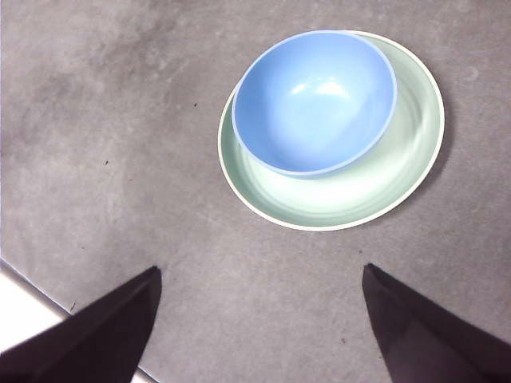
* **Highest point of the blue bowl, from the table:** 0.052 m
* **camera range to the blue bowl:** 0.364 m
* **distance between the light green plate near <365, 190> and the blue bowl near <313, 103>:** 0.108 m
